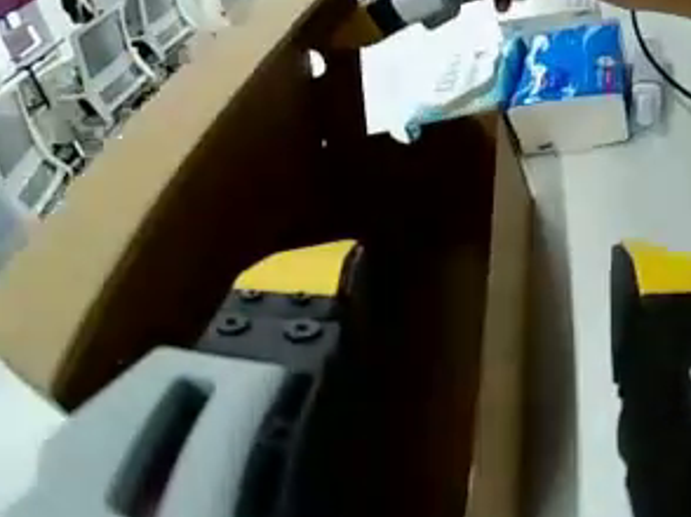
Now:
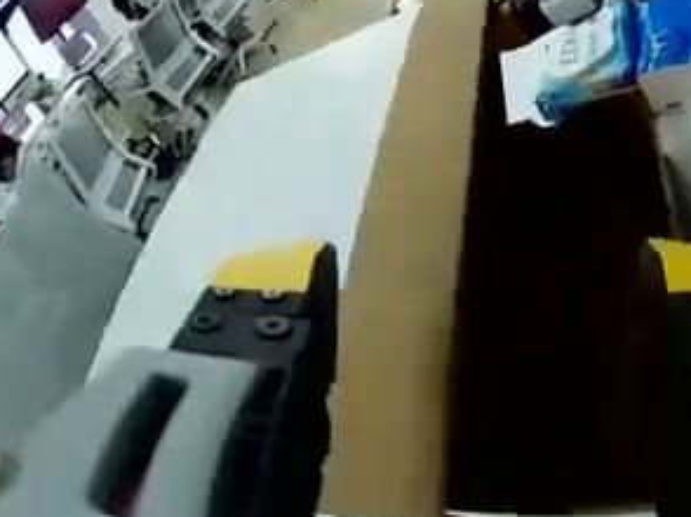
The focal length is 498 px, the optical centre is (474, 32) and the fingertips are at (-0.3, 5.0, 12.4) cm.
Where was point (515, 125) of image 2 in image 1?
[374, 136]
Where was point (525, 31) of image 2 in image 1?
[379, 27]
